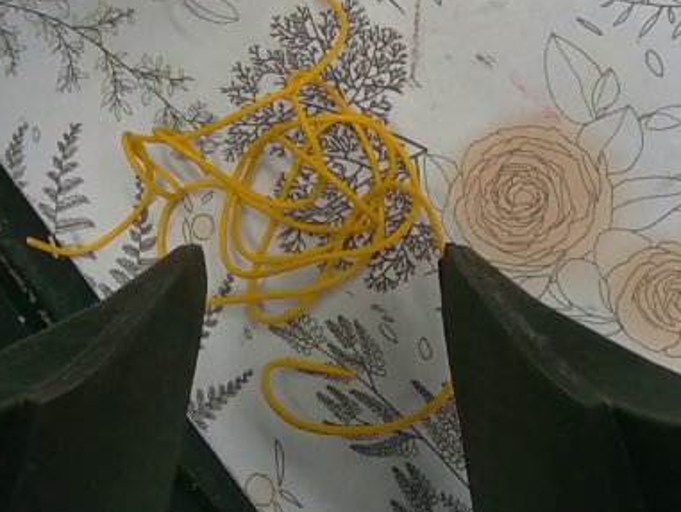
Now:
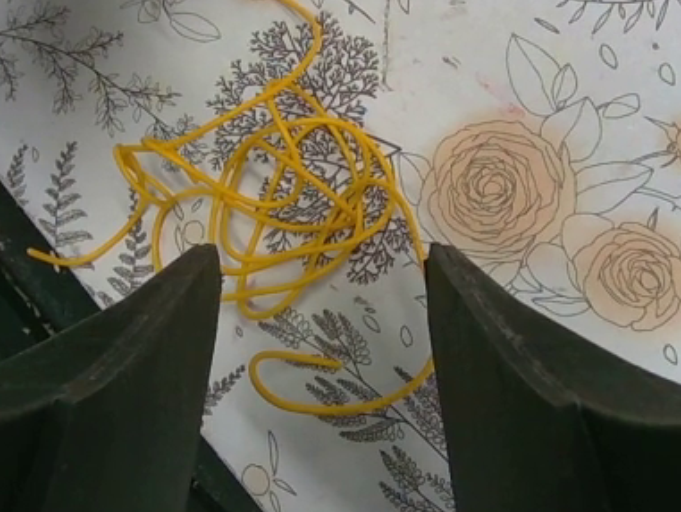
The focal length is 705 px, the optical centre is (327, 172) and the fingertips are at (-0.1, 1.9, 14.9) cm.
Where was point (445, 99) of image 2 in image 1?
[477, 99]
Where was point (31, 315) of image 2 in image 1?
[26, 302]
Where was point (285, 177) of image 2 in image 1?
[303, 174]
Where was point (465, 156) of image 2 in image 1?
[496, 162]
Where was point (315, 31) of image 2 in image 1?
[340, 18]
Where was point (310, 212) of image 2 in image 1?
[327, 212]
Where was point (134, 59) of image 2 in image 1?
[145, 39]
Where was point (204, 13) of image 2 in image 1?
out of view
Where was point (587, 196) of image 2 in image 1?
[624, 211]
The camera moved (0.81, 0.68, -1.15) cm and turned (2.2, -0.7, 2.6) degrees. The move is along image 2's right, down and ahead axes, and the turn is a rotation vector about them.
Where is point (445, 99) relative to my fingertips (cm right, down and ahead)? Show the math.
Match in image 1: (477, 99)
Lens distortion: small
With the camera's turn undone = (477, 99) rotated by (-2.2, 0.7, -2.6) degrees = (483, 119)
Disparity in x = 483 - 445 = 38 px
Pixels from centre = 483 - 327 = 156 px
Depth = (focal length * move right - pixels from centre * move ahead) / disparity = (705 * 0.81 - 156 * (-1.15)) / 38 = (571.05 - (-179.4)) / 38 = 750.45 / 38 = 19.7 cm
Right of the camera = (x - centre x) * depth / focal length = (445 - 327) * 19.7 / 705 = 3.3 cm
Down from the camera = (y - centre y) * depth / focal length = (99 - 172) * 19.7 / 705 = -2.0 cm
From the fingertips = (right, down, depth) - fingertips = (3.3, -2.0, 19.7) - (-0.1, 1.9, 14.9) = (3.4, -3.9, 4.8) cm
If I closed now, would that point be between the fingertips? no
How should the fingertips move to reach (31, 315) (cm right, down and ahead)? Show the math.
Match in image 1: (26, 302)
Lens distortion: small
With the camera's turn undone = (26, 302) rotated by (-2.2, 0.7, -2.6) degrees = (41, 343)
Disparity in y = 343 - 315 = 28 px
Pixels from centre = 343 - 172 = 171 px
Depth = (focal length * move down - pixels from centre * move ahead) / disparity = (705 * 0.68 - 171 * (-1.15)) / 28 = (479.4 - (-196.65)) / 28 = 676.05 / 28 = 24.1 cm
Right of the camera = (x - centre x) * depth / focal length = (31 - 327) * 24.1 / 705 = -10.1 cm
Down from the camera = (y - centre y) * depth / focal length = (315 - 172) * 24.1 / 705 = 4.9 cm
From the fingertips = (right, down, depth) - fingertips = (-10.1, 4.9, 24.1) - (-0.1, 1.9, 14.9) = (-10.0, 3.0, 9.2) cm
If I closed now, would that point be between the fingertips? no
